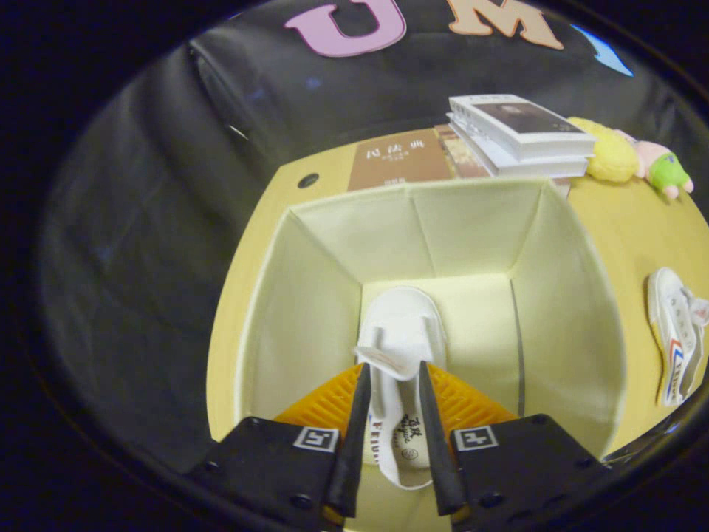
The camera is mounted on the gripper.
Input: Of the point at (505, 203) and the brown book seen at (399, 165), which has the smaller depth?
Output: the point at (505, 203)
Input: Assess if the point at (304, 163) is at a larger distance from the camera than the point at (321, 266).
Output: yes
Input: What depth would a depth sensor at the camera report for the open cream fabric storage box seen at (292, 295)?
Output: 18.0 centimeters
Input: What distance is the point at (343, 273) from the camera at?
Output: 26.1 centimeters
